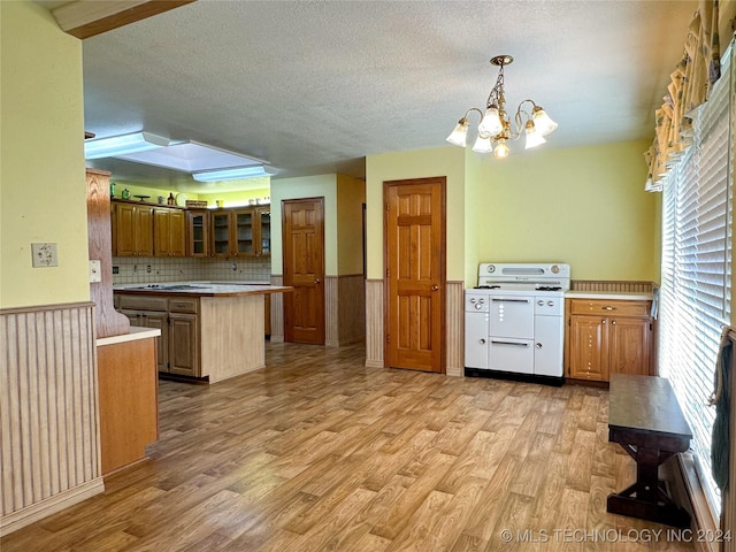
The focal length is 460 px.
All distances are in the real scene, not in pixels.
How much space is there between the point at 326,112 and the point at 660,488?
3.25 m

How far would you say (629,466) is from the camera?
8.81 feet

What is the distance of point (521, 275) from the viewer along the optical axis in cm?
501

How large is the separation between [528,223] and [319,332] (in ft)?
10.5

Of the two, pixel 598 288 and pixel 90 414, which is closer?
pixel 90 414

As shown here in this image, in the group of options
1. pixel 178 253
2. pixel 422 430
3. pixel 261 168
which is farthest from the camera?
pixel 178 253

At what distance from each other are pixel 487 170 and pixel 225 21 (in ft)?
12.0

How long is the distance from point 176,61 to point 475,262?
3.60 metres

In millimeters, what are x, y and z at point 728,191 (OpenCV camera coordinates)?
(1286, -302, 1644)

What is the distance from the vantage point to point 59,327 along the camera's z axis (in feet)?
7.25

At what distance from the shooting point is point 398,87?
3096 millimetres

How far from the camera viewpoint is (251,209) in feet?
24.4

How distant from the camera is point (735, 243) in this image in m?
1.50

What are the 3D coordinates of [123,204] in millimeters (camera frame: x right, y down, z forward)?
(-3616, -1064, 6816)

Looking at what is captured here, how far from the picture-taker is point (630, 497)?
227cm

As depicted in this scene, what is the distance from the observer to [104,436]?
258 centimetres

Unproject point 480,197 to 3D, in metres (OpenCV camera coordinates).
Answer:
(1.28, -0.90, 5.27)

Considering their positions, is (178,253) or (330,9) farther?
(178,253)

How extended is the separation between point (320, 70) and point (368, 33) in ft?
1.78

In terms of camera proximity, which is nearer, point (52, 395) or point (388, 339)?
point (52, 395)

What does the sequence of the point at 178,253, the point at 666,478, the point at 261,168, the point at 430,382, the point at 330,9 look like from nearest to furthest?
the point at 330,9
the point at 666,478
the point at 430,382
the point at 261,168
the point at 178,253

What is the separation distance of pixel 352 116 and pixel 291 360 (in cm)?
308

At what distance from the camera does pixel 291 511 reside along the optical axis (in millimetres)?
2230
